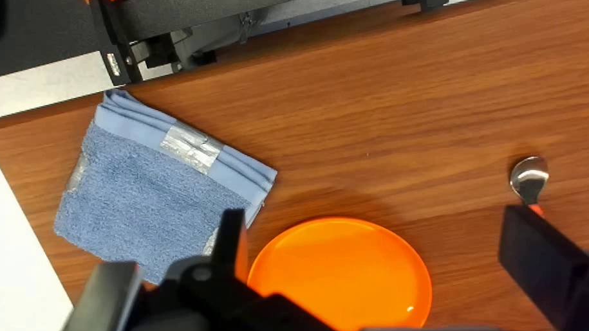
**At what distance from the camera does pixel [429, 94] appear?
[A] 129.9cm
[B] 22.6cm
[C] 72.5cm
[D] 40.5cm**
[D] 40.5cm

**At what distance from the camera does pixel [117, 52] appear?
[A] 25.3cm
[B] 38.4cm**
[B] 38.4cm

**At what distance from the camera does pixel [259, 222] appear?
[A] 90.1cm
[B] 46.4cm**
[B] 46.4cm

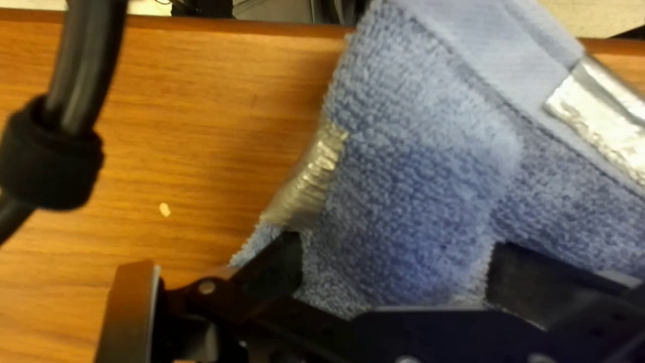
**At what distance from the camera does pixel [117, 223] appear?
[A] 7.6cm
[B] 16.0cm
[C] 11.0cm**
[B] 16.0cm

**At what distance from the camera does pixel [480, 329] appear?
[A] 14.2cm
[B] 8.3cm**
[B] 8.3cm

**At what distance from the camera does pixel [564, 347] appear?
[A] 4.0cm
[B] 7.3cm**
[B] 7.3cm

